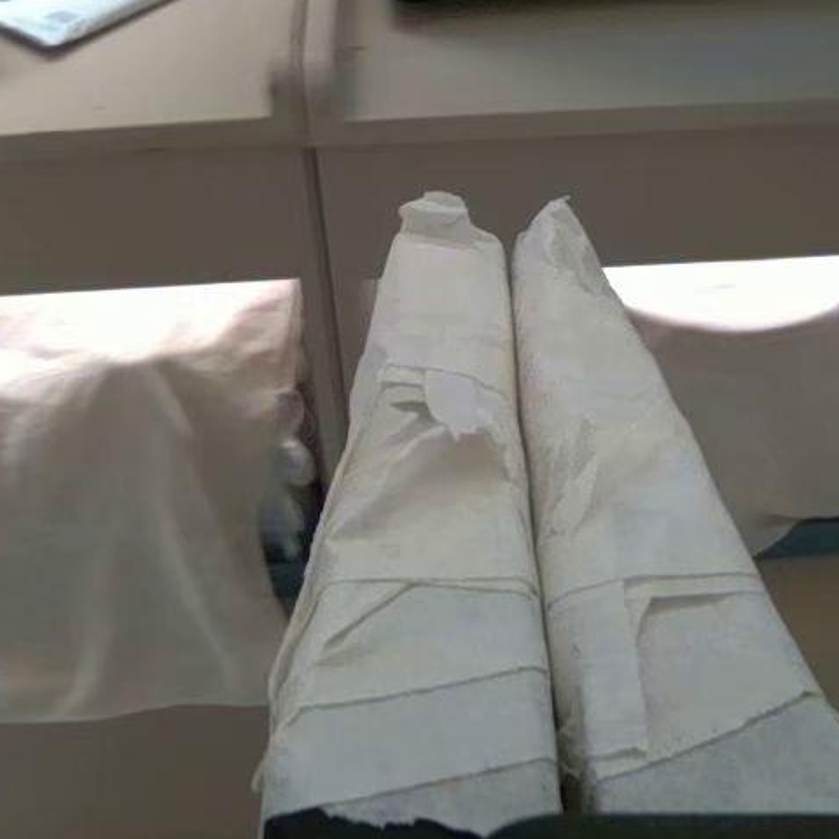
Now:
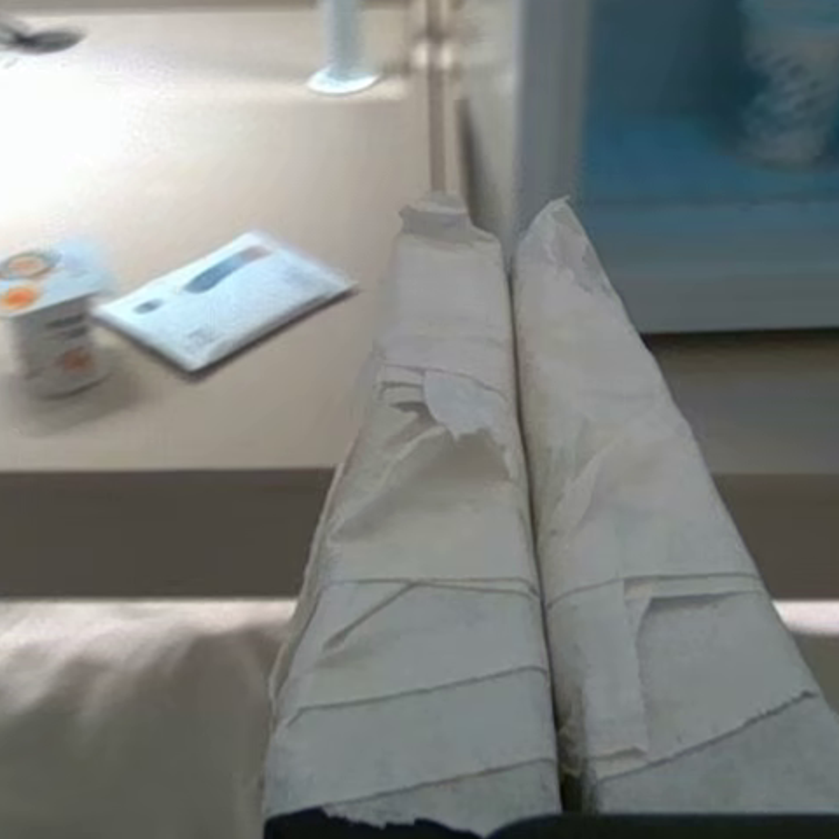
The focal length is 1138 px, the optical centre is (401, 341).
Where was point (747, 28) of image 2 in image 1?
out of view
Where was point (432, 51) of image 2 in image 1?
out of view
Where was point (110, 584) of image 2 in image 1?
out of view
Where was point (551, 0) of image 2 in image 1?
out of view
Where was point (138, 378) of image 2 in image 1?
out of view
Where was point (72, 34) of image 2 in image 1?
out of view
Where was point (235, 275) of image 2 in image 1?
out of view
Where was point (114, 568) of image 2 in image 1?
out of view
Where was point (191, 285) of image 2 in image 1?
out of view
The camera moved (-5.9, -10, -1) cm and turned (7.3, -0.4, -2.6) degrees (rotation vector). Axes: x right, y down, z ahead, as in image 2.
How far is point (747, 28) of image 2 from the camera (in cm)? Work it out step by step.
In image 1: out of view, so can't triangulate
Depth by eye: about 67.4 cm
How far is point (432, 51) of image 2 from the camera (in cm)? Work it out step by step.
In image 1: out of view, so can't triangulate
Depth by eye: about 95.2 cm
